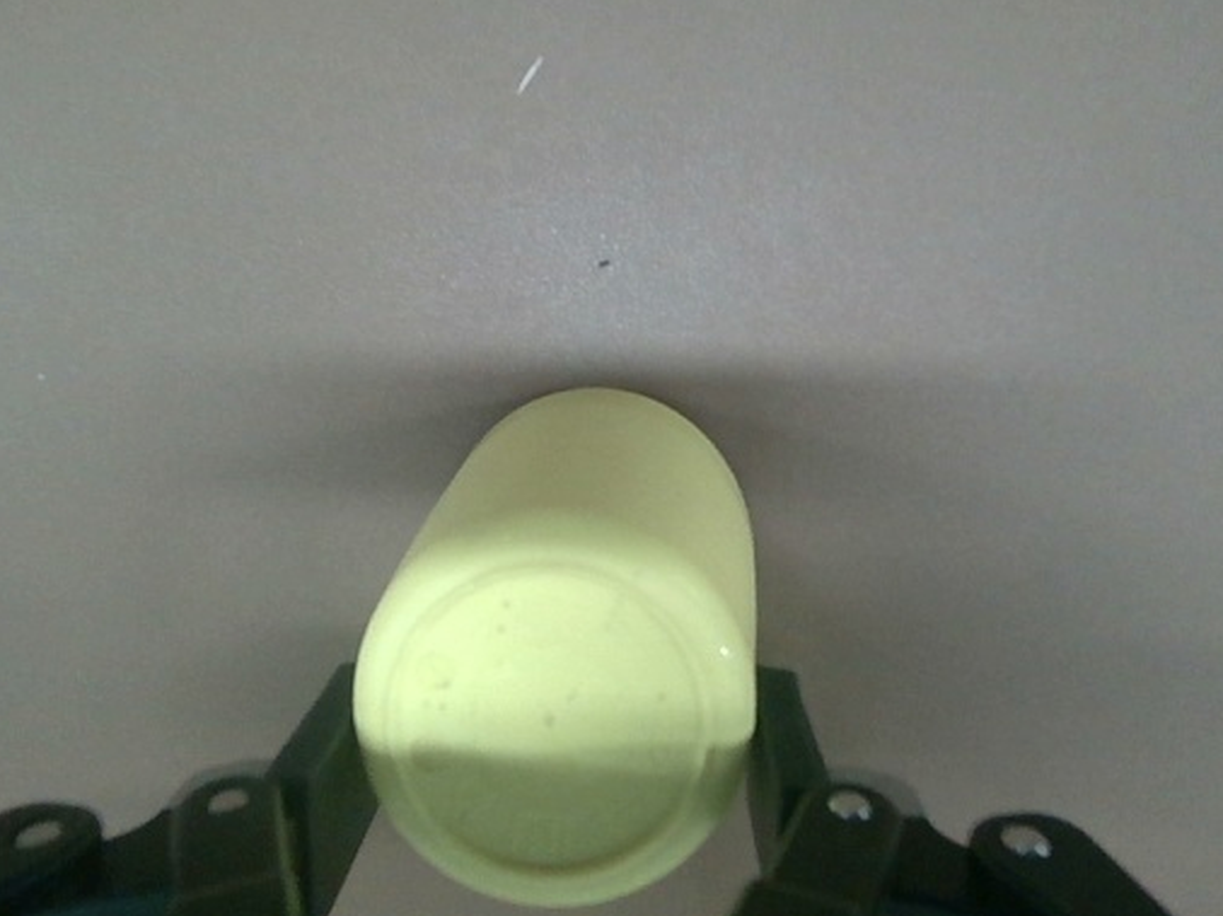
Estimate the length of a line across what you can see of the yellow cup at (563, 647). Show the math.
Real size ≈ 5.6 cm
Edge pixels: (361, 647), (752, 647)
Size in pixels = 752 - 361 = 391 px
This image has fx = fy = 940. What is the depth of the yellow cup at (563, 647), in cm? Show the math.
Depth = focal length · real size / size in pixels = 940 · 5.6 / 391 = 13.5 cm
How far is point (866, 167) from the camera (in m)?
0.205
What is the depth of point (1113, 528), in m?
0.207
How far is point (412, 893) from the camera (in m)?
0.216
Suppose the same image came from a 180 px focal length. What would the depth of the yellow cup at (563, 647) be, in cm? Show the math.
Depth = focal length · real size / size in pixels = 180 · 5.6 / 391 = 2.6 cm
